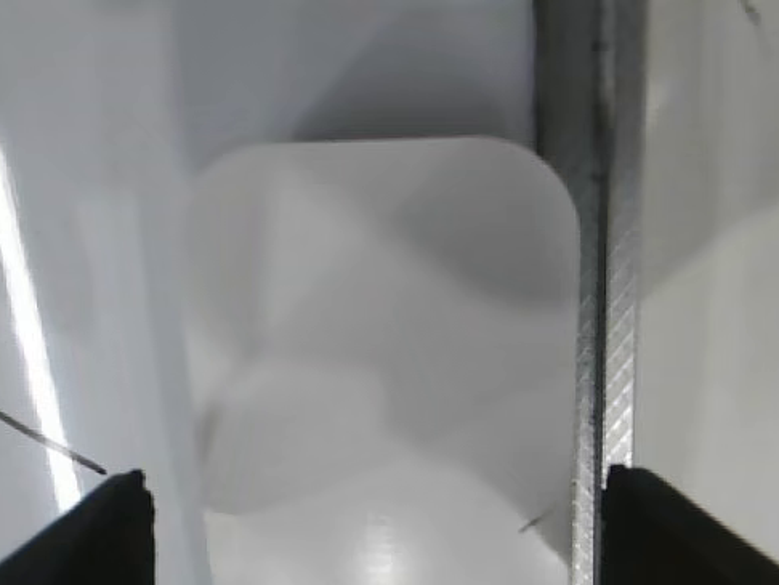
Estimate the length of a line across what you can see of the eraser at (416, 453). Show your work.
Physical size ≈ 5.8 cm
Edge pixels: (204, 453), (569, 453)
Size in the image = 569 - 204 = 365 px
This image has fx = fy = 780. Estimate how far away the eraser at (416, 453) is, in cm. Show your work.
Depth = focal length × physical size / size in the image = 780 × 5.8 / 365 = 12.4 cm
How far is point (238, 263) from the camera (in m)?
0.120
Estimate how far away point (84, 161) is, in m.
0.148
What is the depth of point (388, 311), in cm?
11.8
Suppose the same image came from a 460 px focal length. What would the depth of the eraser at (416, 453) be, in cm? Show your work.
Depth = focal length × physical size / size in the image = 460 × 5.8 / 365 = 7.3 cm
